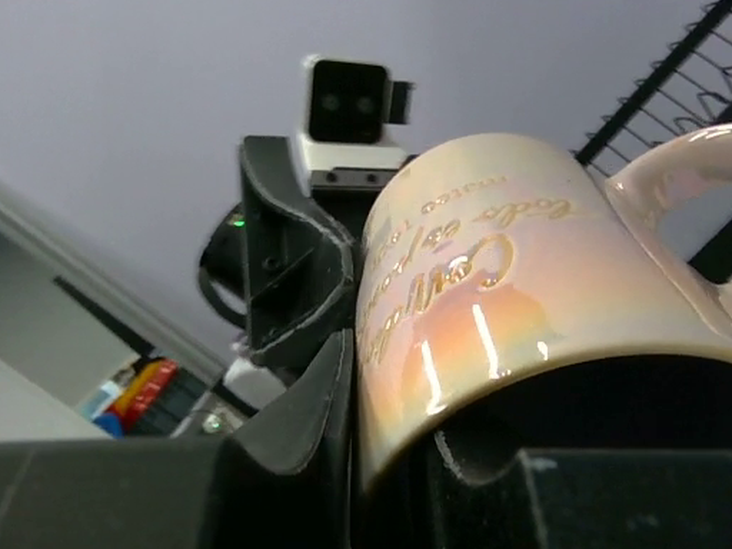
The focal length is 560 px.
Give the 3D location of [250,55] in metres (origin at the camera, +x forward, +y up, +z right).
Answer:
(0.689, 0.269, -0.141)

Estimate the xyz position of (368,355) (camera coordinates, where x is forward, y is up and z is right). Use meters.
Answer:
(0.130, -0.019, 0.001)

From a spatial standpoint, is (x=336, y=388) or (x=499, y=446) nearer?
(x=499, y=446)

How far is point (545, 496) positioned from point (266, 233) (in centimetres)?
21.5

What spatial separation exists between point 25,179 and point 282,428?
0.863 meters

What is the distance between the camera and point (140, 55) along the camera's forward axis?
71.2 centimetres

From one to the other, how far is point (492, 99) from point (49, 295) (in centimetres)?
401.7

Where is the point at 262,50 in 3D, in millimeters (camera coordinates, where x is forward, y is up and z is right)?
(685, 274, -126)

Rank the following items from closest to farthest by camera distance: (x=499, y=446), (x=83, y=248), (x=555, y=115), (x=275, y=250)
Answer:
(x=499, y=446)
(x=275, y=250)
(x=555, y=115)
(x=83, y=248)

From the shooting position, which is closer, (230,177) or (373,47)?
(373,47)

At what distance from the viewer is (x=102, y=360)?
3.857m

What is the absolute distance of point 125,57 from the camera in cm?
71.6

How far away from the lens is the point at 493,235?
0.132 metres

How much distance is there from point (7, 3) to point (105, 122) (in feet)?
0.600

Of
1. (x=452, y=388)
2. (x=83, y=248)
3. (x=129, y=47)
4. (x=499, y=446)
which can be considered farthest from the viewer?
(x=83, y=248)

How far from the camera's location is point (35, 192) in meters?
0.800

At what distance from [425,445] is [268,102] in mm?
678

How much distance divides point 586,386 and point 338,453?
8.9 cm

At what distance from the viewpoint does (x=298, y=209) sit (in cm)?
21.4

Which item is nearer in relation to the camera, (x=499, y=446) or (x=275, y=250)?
(x=499, y=446)

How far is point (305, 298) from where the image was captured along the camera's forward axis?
220mm

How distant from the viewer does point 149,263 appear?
2.647ft

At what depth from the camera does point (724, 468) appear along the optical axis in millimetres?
32
